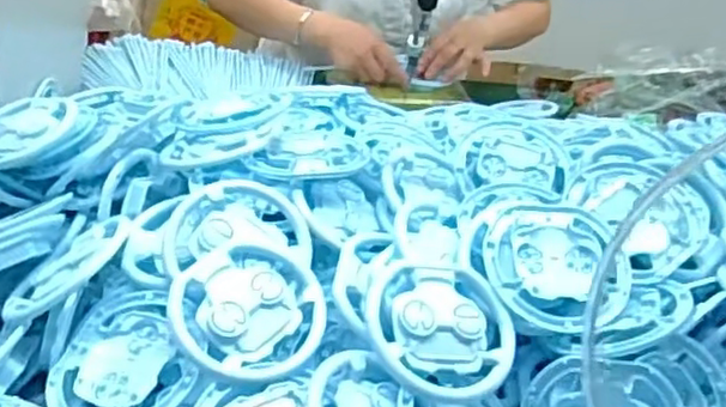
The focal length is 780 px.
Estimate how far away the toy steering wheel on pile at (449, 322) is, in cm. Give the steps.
Edge pixels: (367, 330), (515, 330)
Physical size ≈ 10.1 cm
Size in the image = 515 − 367 = 148 px
Depth = focal length × physical size ÷ size in the image = 780 × 10.1 ÷ 148 = 53.2 cm
